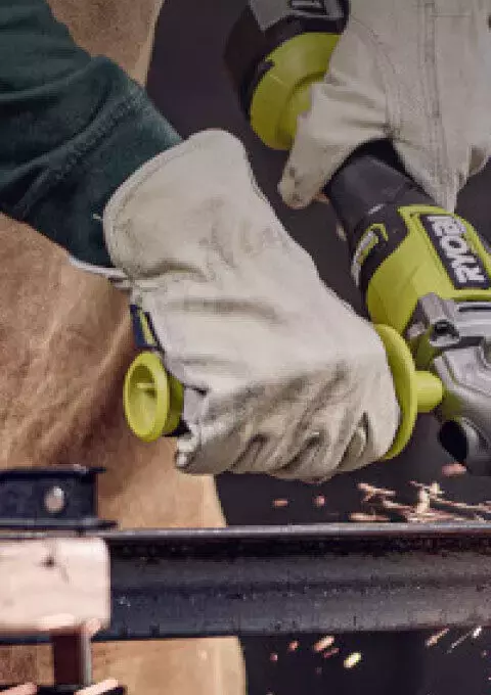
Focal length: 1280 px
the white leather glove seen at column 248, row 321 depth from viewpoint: 60 centimeters
